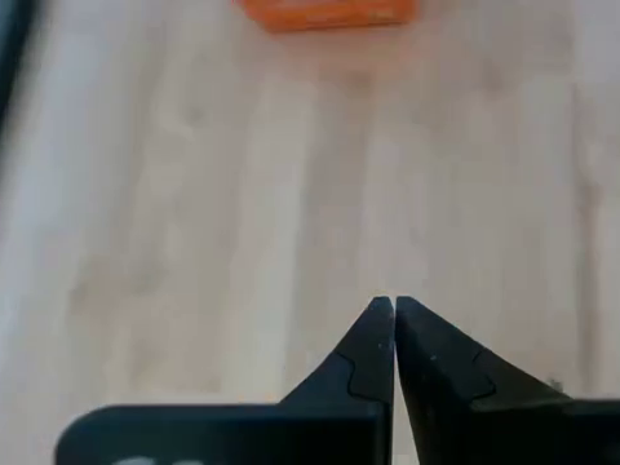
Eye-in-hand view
Query: the depth at the point at column 509, row 435? A rough figure will do.
Result: The point at column 509, row 435 sits about 0.04 metres away.
Query: How long would a straight line from the point at column 173, row 388 to the point at column 404, row 22 be? A rough figure will do.
Result: Close to 0.32 metres.
Query: In this photo, does the point at column 404, row 22 lie less than 0.16 metres from the point the shot was taken from?
Result: No
Query: Estimate the camera's range to the point at column 173, row 318. A rough figure will do.
Result: The point at column 173, row 318 sits about 0.32 metres away.
Query: Quick sanity check: the point at column 14, row 424 more than 0.53 metres out from the camera?
Result: No
